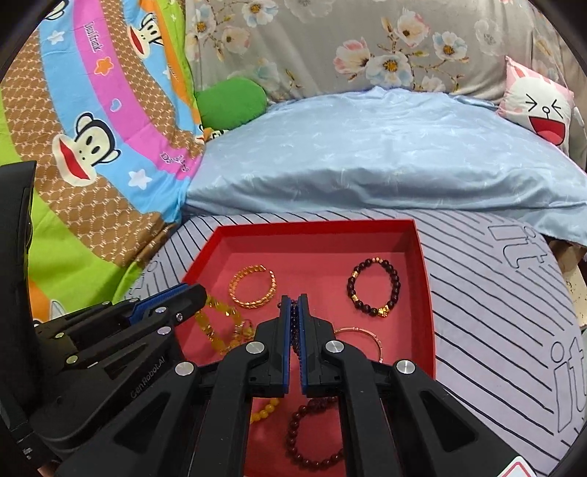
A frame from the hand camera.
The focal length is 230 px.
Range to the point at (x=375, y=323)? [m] 0.192 metres.
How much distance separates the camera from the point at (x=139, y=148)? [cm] 46.2 centimetres.
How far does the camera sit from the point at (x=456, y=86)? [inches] 25.8 inches.
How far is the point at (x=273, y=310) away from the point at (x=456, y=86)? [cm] 120.7 centimetres.
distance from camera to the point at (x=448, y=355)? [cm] 14.7 centimetres.
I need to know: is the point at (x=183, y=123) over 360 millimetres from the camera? Yep.
